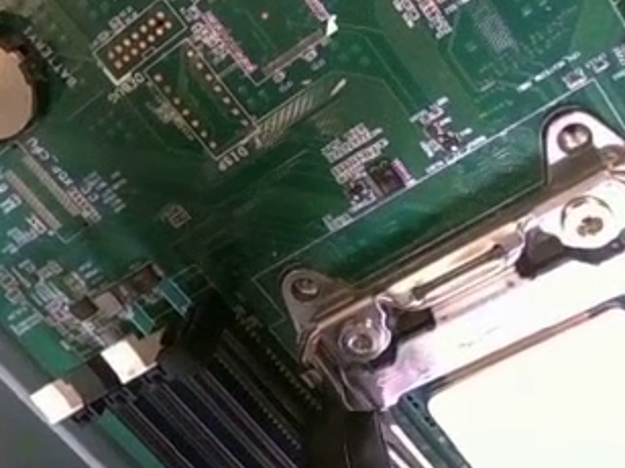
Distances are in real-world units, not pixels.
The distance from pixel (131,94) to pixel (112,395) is 5.8 centimetres.
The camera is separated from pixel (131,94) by 13.9 centimetres.
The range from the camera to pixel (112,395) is 15.3 centimetres.
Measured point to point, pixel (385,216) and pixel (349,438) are 3.9 centimetres apart.
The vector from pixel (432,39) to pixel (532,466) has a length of 8.5 centimetres.
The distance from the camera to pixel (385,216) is 14.5 centimetres.
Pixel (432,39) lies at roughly 12.8 centimetres from the camera.
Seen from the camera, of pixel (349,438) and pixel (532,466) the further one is pixel (532,466).
